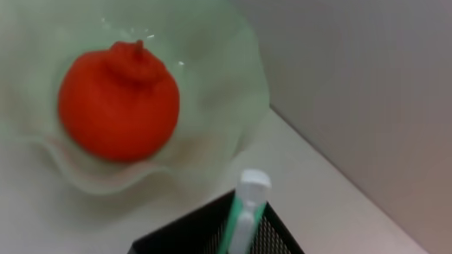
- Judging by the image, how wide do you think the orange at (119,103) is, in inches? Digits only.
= 3.1
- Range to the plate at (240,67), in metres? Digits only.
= 0.399
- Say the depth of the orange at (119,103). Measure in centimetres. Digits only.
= 34.3
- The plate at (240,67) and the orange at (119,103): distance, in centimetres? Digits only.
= 10.5
